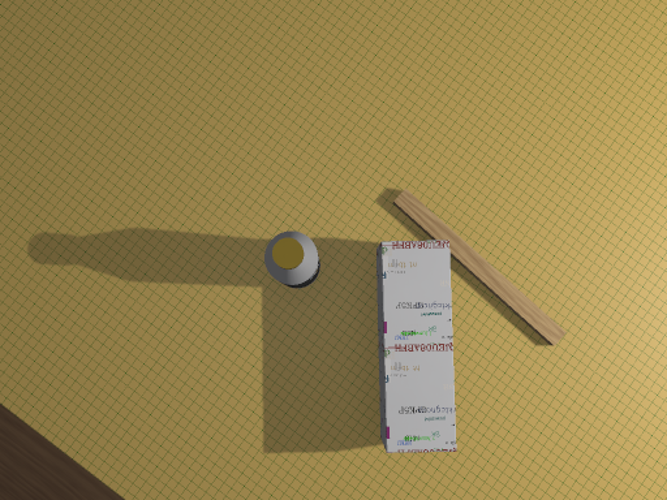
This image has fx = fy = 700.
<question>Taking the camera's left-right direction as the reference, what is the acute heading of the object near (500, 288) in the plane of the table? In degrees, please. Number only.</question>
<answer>42</answer>
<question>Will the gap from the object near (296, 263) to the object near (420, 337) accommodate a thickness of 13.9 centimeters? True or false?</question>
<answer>false</answer>
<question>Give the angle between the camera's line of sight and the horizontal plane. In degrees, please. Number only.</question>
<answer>85</answer>
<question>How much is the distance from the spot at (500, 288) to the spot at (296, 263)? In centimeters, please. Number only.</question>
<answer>27.9</answer>
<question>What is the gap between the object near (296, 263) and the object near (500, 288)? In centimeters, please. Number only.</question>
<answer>11.0</answer>
